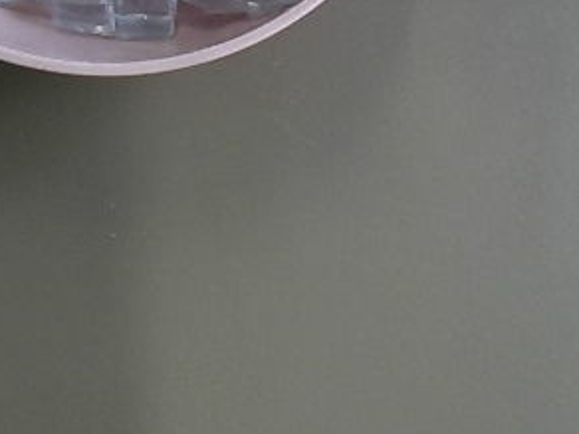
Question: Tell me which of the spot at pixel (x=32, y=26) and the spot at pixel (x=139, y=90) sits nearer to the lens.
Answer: The spot at pixel (x=32, y=26)

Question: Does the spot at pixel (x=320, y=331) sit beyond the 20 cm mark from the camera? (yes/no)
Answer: Yes

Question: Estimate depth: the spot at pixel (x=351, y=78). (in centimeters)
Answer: 35.5 cm

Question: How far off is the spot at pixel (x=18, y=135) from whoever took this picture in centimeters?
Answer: 35.7 cm

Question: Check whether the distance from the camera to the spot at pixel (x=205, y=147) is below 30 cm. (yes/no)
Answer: No

